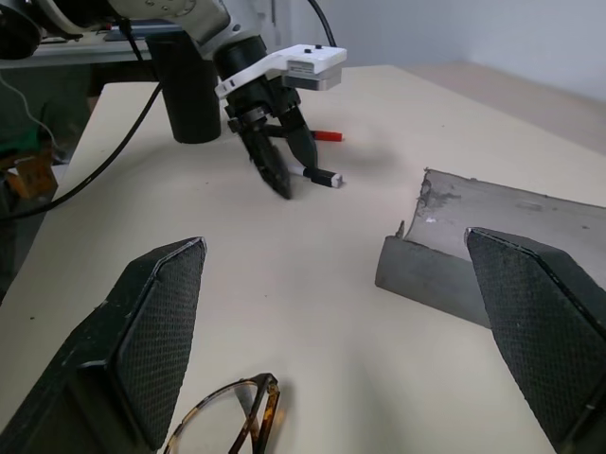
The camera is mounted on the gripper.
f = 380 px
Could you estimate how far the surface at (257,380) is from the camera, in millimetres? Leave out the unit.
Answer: 181
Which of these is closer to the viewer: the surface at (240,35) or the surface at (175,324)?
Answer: surface at (175,324)
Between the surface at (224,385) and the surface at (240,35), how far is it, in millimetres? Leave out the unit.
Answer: 276
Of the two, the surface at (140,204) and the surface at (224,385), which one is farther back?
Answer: surface at (140,204)
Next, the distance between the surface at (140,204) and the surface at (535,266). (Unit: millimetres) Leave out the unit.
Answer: 335
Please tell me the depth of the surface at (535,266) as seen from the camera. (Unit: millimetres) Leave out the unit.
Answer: 73
